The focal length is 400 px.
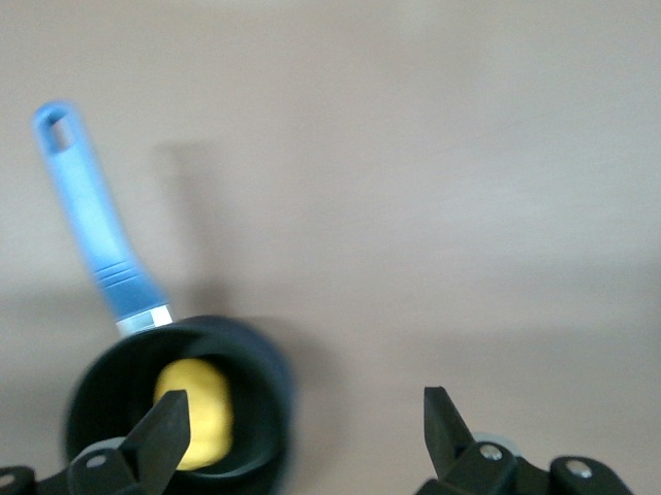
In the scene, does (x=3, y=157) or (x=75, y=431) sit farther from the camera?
(x=3, y=157)

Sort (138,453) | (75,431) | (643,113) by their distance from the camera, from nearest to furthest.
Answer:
(138,453)
(75,431)
(643,113)

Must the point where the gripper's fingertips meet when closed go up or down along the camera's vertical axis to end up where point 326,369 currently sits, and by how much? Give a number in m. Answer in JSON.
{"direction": "down", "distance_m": 0.053}

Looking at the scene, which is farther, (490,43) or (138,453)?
(490,43)

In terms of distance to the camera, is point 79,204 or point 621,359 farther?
point 621,359

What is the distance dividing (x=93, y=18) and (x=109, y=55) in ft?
0.125

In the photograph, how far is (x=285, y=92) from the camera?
372mm

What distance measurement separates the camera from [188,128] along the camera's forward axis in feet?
1.222

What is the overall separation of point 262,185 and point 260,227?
4.0 cm

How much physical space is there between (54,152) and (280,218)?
0.184 metres

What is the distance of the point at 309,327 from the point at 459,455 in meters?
0.269

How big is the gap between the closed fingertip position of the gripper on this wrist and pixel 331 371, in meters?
0.216

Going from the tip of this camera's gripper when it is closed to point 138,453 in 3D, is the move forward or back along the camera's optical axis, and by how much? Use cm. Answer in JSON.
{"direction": "back", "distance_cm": 5.1}

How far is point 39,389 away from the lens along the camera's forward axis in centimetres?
37.6

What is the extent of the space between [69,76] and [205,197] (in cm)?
17.3

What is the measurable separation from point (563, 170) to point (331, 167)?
21.7cm

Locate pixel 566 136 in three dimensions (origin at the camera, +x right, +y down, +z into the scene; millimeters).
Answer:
(218, -105, 370)

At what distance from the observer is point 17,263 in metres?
0.375

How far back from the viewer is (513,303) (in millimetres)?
371

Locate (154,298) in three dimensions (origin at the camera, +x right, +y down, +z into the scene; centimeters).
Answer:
(-13.4, 3.7, 29.9)

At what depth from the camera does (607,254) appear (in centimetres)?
37.0

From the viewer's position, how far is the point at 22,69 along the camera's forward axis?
374 mm

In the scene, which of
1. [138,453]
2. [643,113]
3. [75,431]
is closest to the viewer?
[138,453]

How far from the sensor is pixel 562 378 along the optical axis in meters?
0.370

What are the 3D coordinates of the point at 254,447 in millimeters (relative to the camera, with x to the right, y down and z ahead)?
(-72, 183, 366)

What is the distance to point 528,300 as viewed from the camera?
1.215 feet

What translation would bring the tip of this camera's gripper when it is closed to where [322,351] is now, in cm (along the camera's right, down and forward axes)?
(0.1, 3.6, 20.9)
